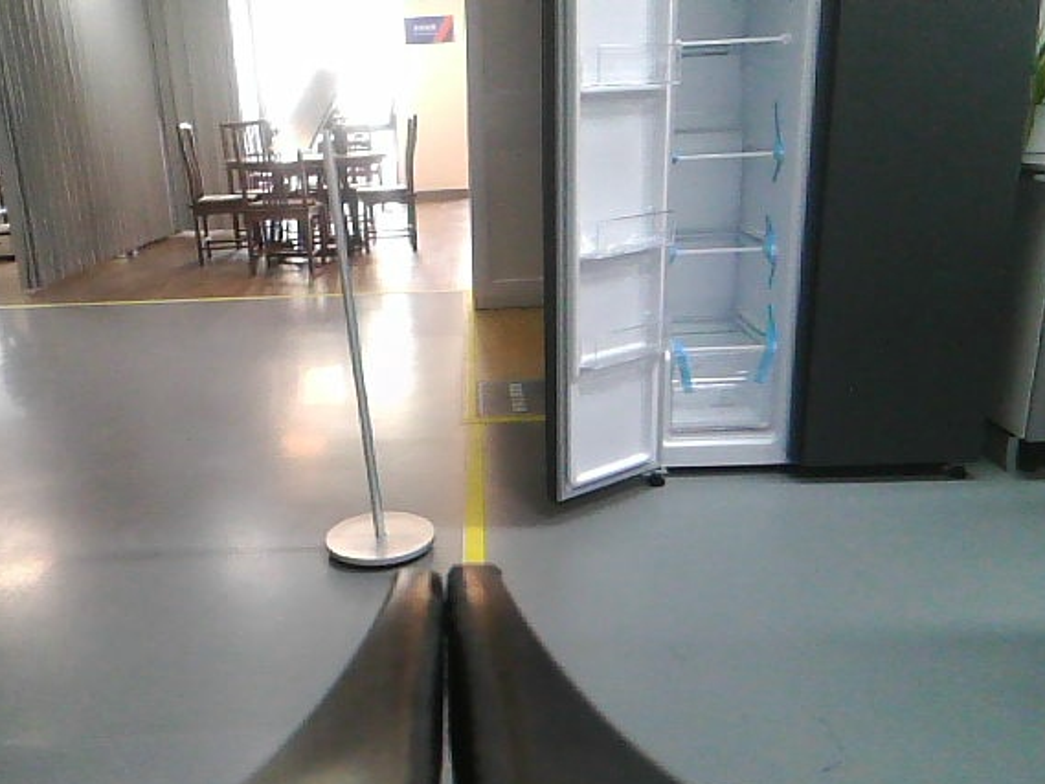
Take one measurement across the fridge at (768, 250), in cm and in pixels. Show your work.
True size ≈ 114.7 cm
Edge pixels: (546, 250), (1000, 250)
Apparent size = 1000 - 546 = 454 px
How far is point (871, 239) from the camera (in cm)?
228.6
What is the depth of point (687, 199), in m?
2.810
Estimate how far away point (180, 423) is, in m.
3.306
